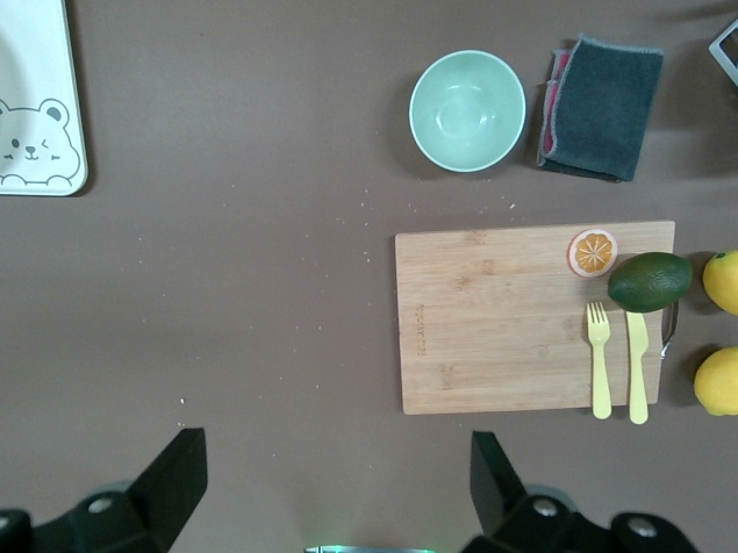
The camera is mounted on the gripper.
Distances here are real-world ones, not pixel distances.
The direct distance between point [320, 394] and point [370, 292] works out to 6.2 in.
The straight-line distance between point [552, 454] and point [307, 507] is 13.9 in.
In camera coordinates, point [552, 454] has a depth of 24.0 in.
The depth of point [659, 492] is 24.2 in.
The 3D distance between point [228, 54] and point [148, 51] comes to 3.7 in.
Point [148, 51] is at a depth of 20.2 in.
In camera coordinates, point [307, 507] has a depth of 25.4 in.
The distance between the lens and point [320, 394] is 23.7 in.
